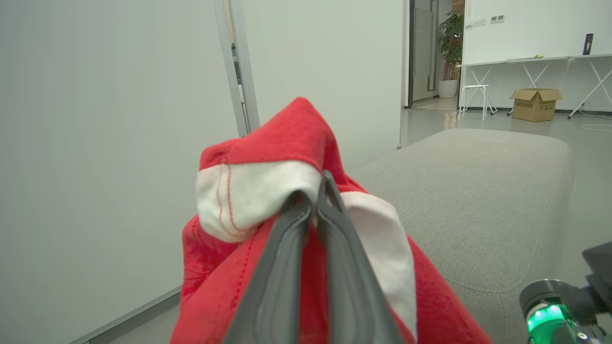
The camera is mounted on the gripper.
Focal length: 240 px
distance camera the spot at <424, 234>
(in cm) roughly 44.9 cm
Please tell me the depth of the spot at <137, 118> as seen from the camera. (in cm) roughly 59.2 cm
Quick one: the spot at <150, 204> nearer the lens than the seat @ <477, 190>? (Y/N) N
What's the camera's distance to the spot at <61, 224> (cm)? roughly 52.9 cm
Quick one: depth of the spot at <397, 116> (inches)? roughly 53.5 in
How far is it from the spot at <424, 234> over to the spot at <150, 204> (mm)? roughly 696 mm
